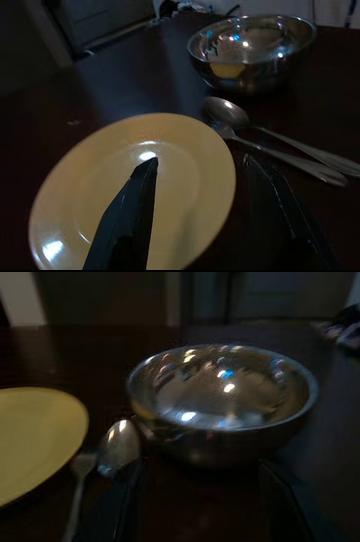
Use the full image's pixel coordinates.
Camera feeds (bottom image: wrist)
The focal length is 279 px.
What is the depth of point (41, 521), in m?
0.198
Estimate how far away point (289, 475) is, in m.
0.091
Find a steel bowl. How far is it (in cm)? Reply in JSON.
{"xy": [222, 399], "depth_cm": 28.2}
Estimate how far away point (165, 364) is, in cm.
28.1
